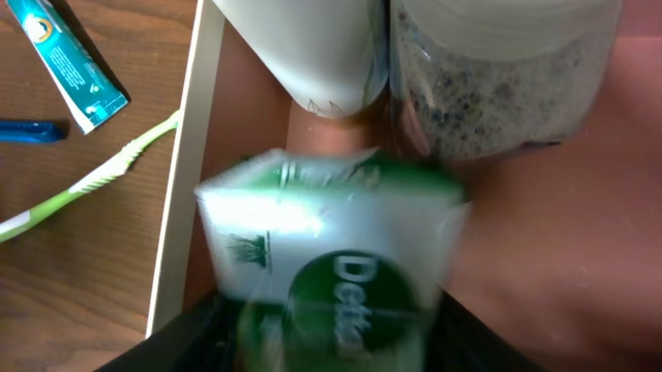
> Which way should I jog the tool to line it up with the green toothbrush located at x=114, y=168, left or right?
Left
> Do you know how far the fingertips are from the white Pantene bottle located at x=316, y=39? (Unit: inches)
2.8 inches
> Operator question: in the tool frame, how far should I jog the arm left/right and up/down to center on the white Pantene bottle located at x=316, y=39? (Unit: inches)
Left 0.1 inches, then up 2.7 inches
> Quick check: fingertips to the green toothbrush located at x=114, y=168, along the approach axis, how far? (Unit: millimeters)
110 millimeters
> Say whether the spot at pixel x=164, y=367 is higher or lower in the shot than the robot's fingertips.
Lower
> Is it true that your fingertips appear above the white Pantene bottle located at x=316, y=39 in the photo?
No
